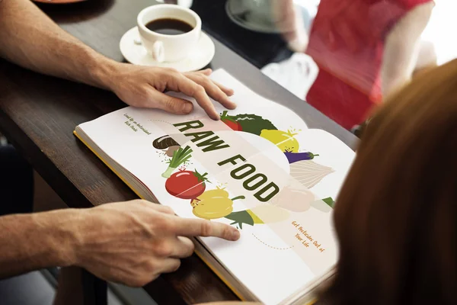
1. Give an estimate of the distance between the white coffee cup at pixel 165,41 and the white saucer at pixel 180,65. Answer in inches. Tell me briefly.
Around 1.9 inches, point to point.
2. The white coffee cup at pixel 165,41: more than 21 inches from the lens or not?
yes
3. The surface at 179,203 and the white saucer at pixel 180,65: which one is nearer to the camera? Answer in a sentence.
The surface at 179,203 is the nearer one.
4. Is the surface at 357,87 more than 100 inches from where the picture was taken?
no
